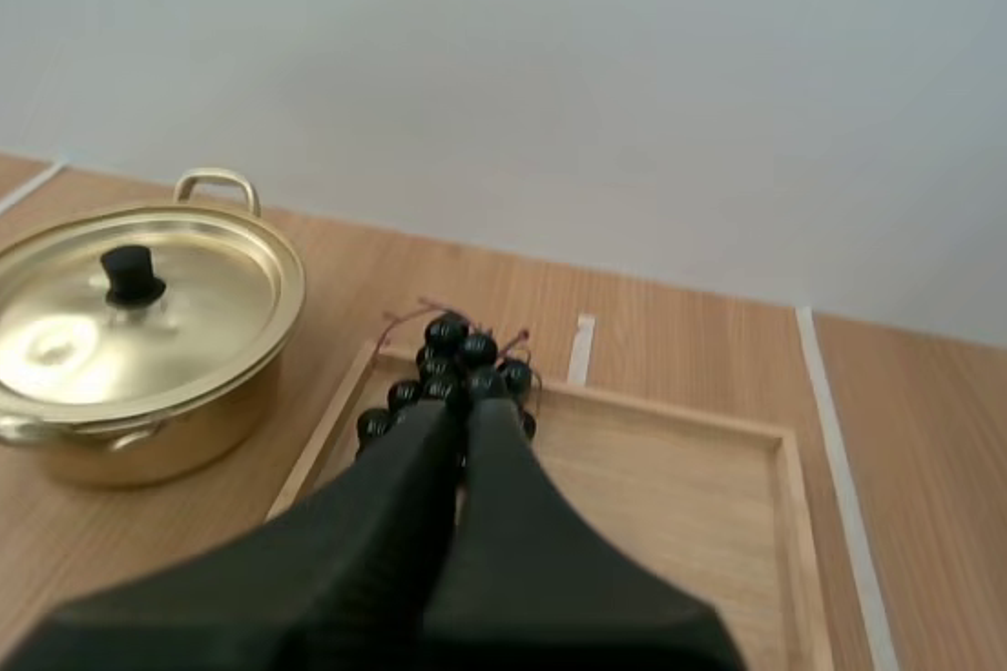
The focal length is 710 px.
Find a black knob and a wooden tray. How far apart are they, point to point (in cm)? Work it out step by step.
Black knob: at (135, 287), depth: about 35.0 cm
Wooden tray: at (695, 493), depth: about 38.5 cm
Gap across the image: about 30.9 cm
Depth gap = 38.5 - 35.0 = 3.5 cm
Distance = sqrt(gap across the image^2 + depth gap^2) = sqrt(30.9^2 + 3.5^2) = 31.1 cm
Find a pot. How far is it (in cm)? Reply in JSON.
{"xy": [124, 334], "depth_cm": 33.8}
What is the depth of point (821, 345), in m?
0.513
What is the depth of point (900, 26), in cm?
41.6
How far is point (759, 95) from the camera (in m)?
0.455
